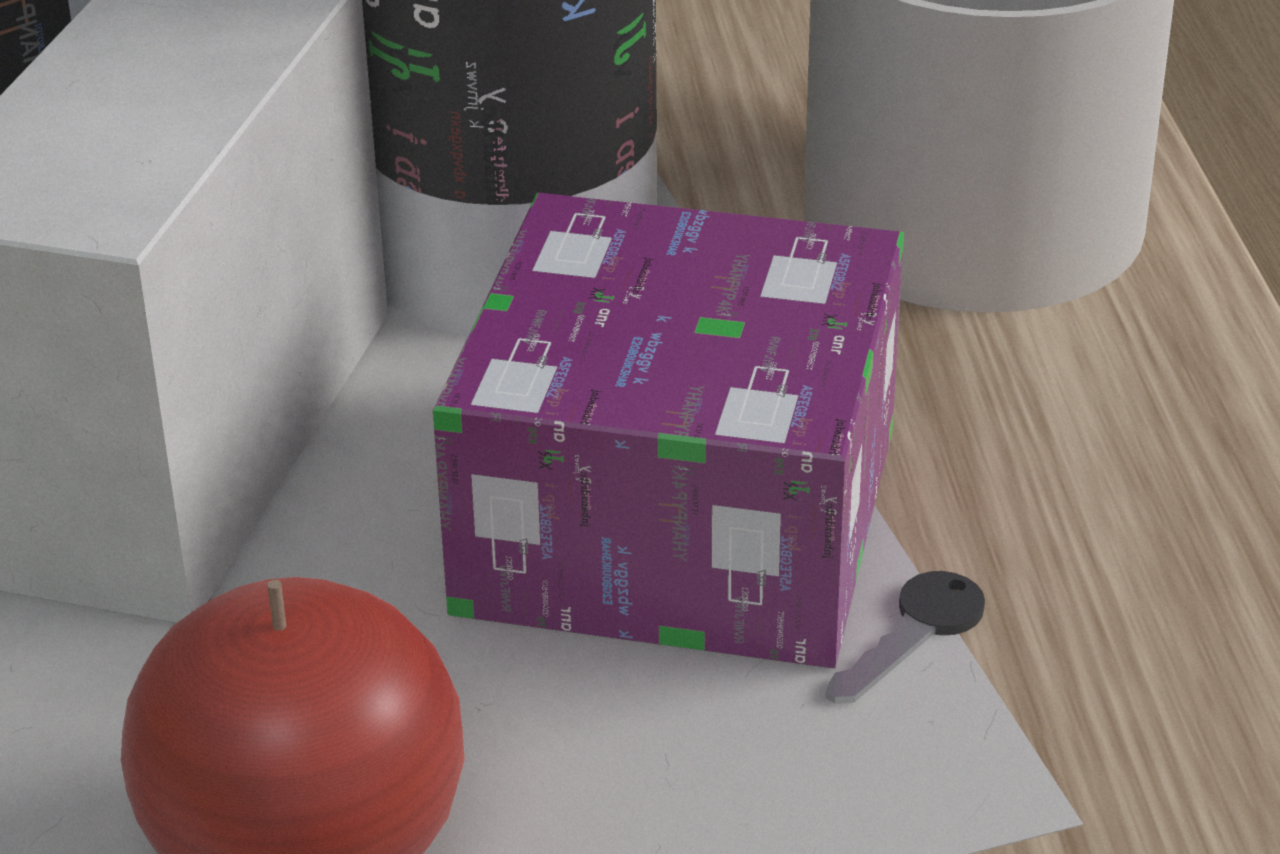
Operator: Compute the depth of the box @ (x=671, y=428) in camera coordinates.
Robot: 53.5 cm
Operator: Verify: pixel (x=383, y=823) has smaller depth from the camera than the key @ (x=919, y=622). Answer yes or no.
Robot: Yes
Operator: Based on this photo, what's the distance between the key @ (x=919, y=622) and the box @ (x=671, y=428)?
Robot: 7.7 cm
Operator: Find the distance between pixel (x=271, y=48) and the camera.
Robot: 58.7 cm
Operator: Guess how far pixel (x=15, y=487) is from the lens.
Robot: 56.3 cm
